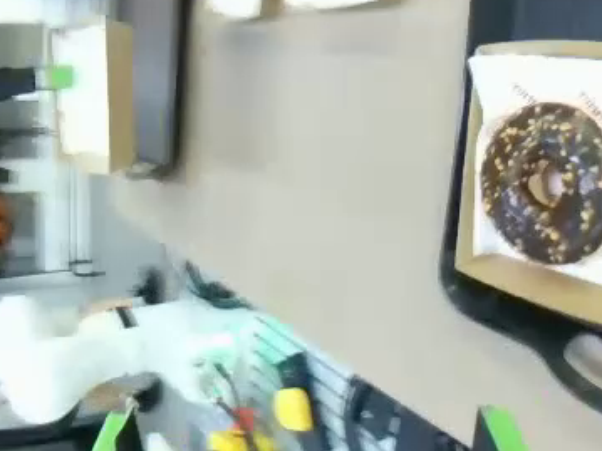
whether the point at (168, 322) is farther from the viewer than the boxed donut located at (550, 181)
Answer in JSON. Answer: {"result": true}
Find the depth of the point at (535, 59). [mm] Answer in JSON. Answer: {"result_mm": 322}
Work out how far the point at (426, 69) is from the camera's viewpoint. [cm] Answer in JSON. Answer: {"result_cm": 44.1}
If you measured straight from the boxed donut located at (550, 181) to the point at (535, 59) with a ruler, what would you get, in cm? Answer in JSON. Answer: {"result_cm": 7.1}
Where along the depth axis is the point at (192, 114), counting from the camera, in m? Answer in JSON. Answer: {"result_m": 0.770}
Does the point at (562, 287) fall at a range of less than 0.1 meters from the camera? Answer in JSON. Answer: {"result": false}
